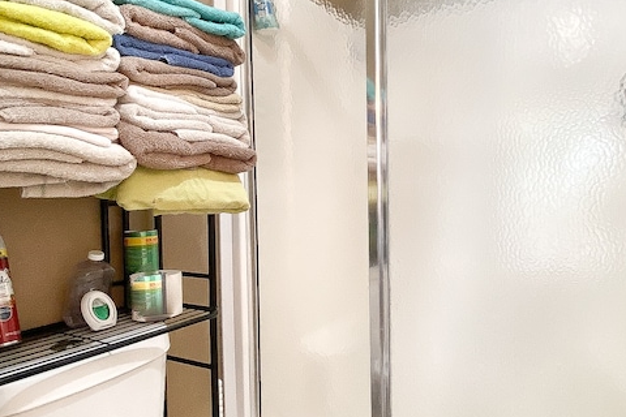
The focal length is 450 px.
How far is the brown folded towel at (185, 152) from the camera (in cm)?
87.7
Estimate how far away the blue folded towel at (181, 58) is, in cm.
93.5
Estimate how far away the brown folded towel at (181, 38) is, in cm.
94.3
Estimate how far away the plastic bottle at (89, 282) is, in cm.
96.8
